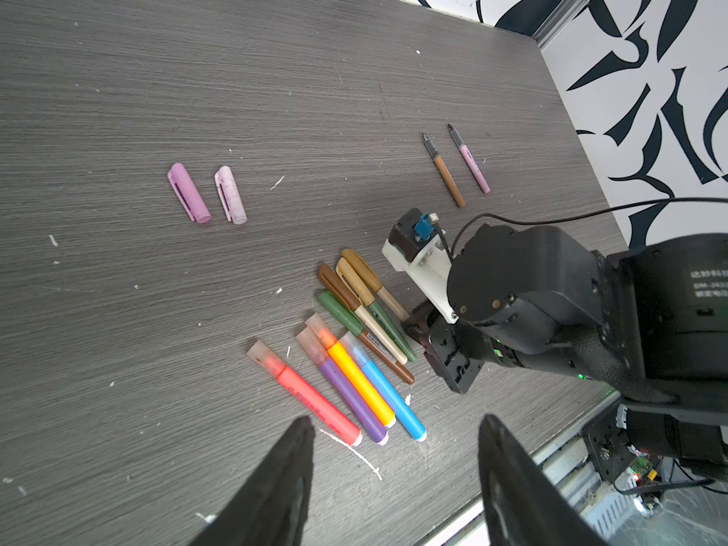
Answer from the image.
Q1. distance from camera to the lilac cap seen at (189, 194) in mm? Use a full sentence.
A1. From where the picture was taken, the lilac cap seen at (189, 194) is about 310 mm away.

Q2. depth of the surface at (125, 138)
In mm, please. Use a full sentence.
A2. The distance between the lens and the surface at (125, 138) is 315 mm.

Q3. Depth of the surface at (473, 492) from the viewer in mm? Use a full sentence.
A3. The surface at (473, 492) appears at a camera distance of 338 mm.

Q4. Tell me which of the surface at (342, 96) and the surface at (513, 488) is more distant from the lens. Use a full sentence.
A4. Between the surface at (342, 96) and the surface at (513, 488), the more distant from the lens is the surface at (342, 96).

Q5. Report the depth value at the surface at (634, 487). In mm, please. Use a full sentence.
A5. The image puts the surface at (634, 487) at a depth of 409 mm.

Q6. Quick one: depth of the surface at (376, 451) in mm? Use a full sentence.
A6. The range from the camera to the surface at (376, 451) is 315 mm.

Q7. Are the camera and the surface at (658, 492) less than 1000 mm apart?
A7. Yes.

